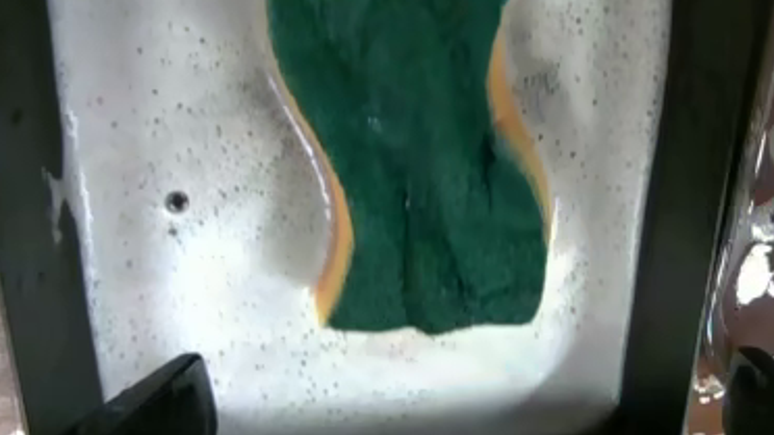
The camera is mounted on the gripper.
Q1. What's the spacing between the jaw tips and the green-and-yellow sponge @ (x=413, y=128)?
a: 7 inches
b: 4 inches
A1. b: 4 inches

